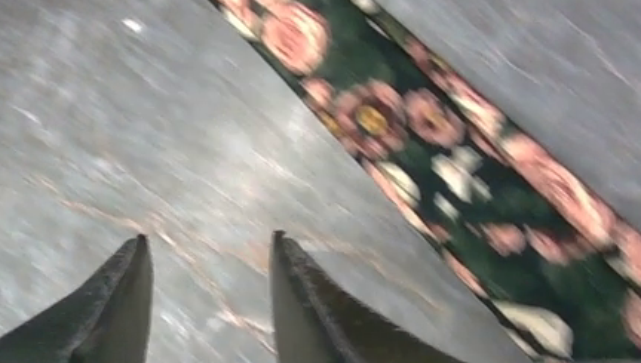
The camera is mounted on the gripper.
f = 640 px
Under 16 inches from the camera, the spot at pixel column 52, row 101? True or false? True
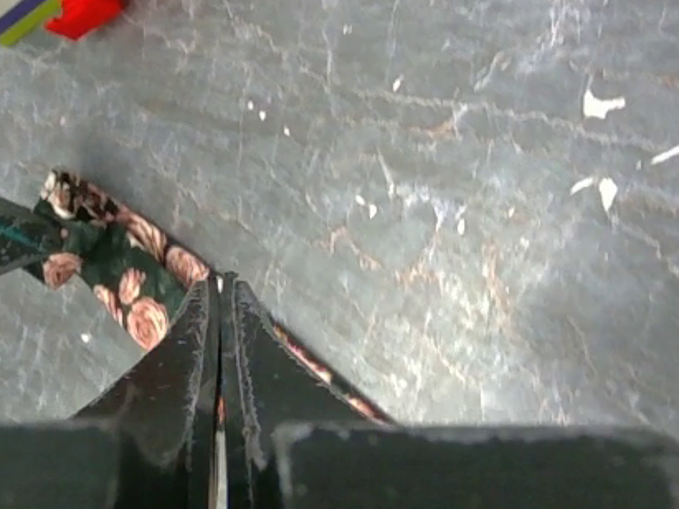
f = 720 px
Under 4 inches from the camera, the spot at pixel column 552, row 309? True or false? False
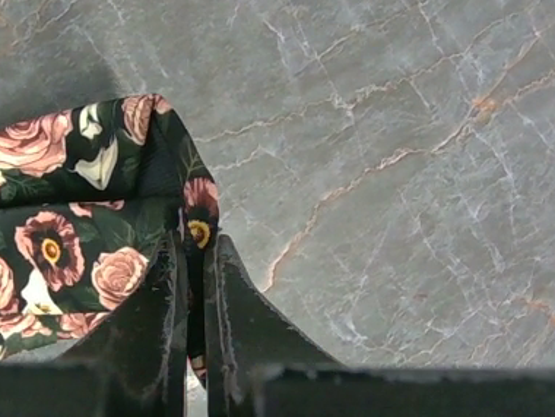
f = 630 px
Under 4 inches from the camera, the spot at pixel column 288, row 57? True or false? False
